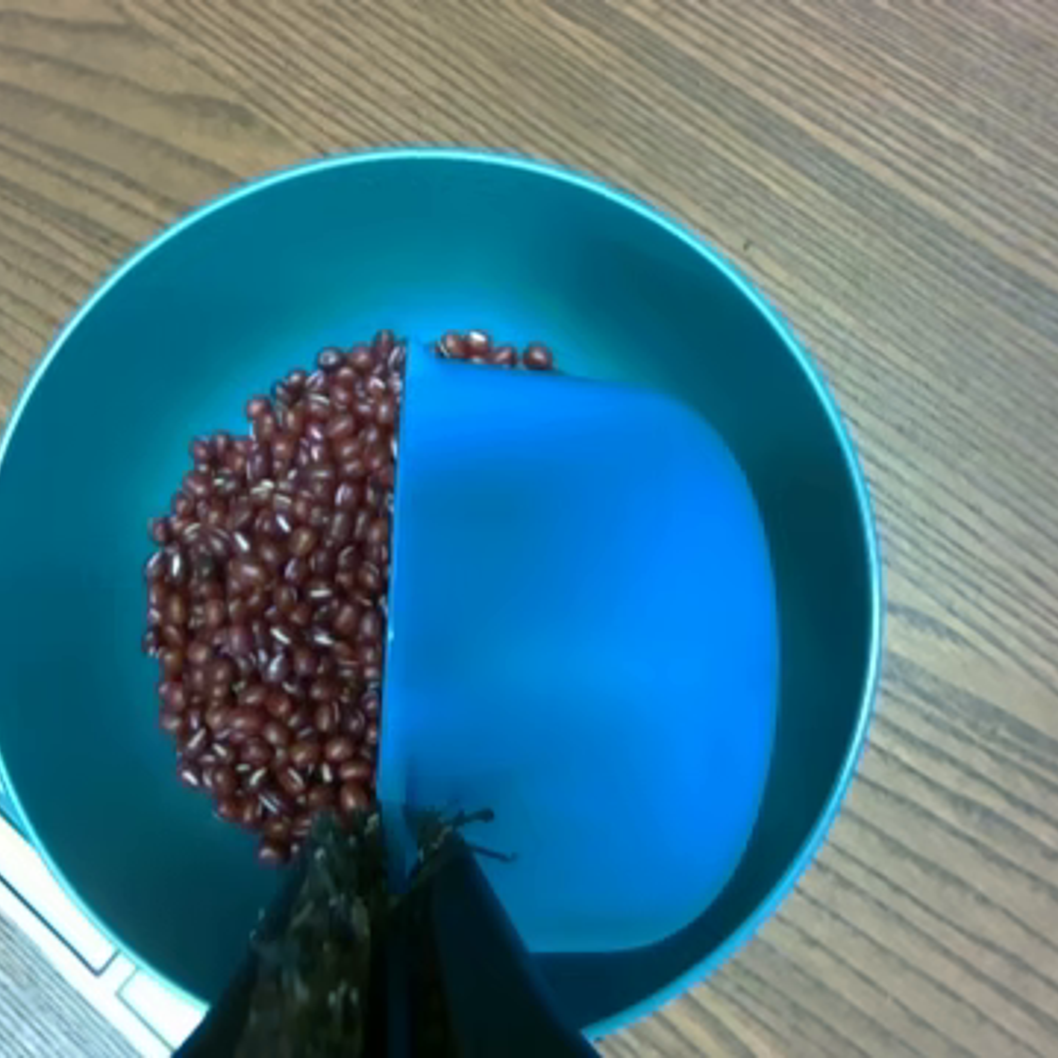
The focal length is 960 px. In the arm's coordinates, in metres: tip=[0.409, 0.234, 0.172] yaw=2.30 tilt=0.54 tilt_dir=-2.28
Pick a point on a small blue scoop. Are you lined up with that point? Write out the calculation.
Small blue scoop: pixel (577, 721)
Going straight down, the gripper lands at: (460, 711)
Offset right in the image ~ 0.018 m
Offset up in the image ~ 0.015 m
Image right, in the arm's axes = (cos(yaw), sin(yaw)) = (cos(2.30), sin(2.30)) = (-0.666, 0.746)
Image up, in the arm's axes = (-sin(yaw), cos(yaw)) = (-0.746, -0.666)
Move = offset right * image right + offset up * image up = 0.018 * (-0.666, 0.746) + 0.015 * (-0.746, -0.666) = (-0.023, 0.003) m
Goal = tip + move = (0.409, 0.234) + (-0.023, 0.003) = (0.386, 0.237) m
Distance to move = sqrt((-0.023)**2 + 0.003**2) = 0.023 m
Lined up (within 0.02 m)? 0.023 >= 0.02, so no
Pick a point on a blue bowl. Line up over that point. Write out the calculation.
Blue bowl: pixel (421, 245)
Going straight down, the gripper lands at: (460, 711)
Offset right in the image ~ -0.006 m
Offset up in the image ~ 0.107 m
Image right, in the arm's axes = (cos(yaw), sin(yaw)) = (cos(2.30), sin(2.30)) = (-0.666, 0.746)
Image up, in the arm's axes = (-sin(yaw), cos(yaw)) = (-0.746, -0.666)
Move = offset right * image right + offset up * image up = -0.006 * (-0.666, 0.746) + 0.107 * (-0.746, -0.666) = (-0.076, -0.076) m
Goal = tip + move = (0.409, 0.234) + (-0.076, -0.076) = (0.333, 0.158) m
Distance to move = sqrt((-0.076)**2 + (-0.076)**2) = 0.107 m
Lined up already (within 0.02 m)? 0.107 >= 0.02, so no
